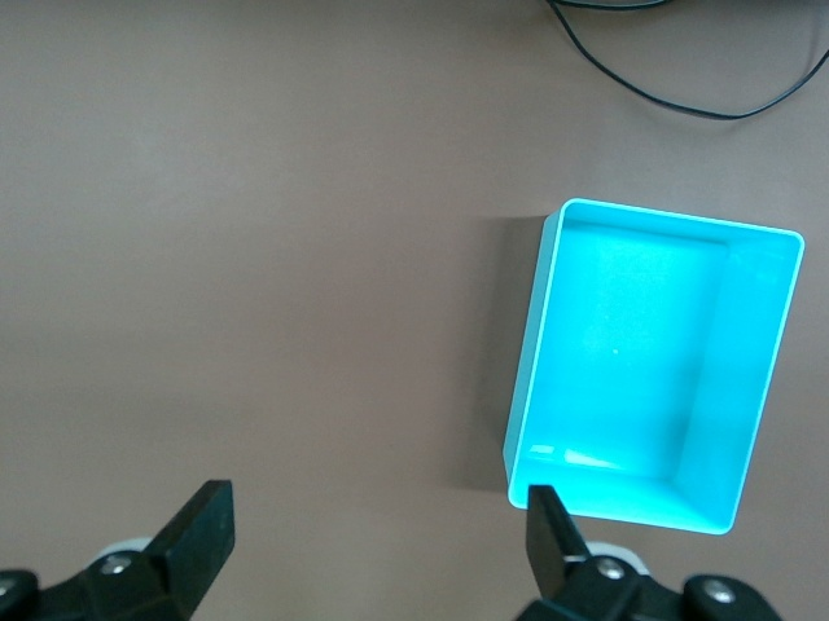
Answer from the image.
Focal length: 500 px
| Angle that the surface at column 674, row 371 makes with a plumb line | 88 deg |
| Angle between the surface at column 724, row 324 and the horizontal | 88 deg |
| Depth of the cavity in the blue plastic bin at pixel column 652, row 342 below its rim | 10.6 centimetres |
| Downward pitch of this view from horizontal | 82 deg |
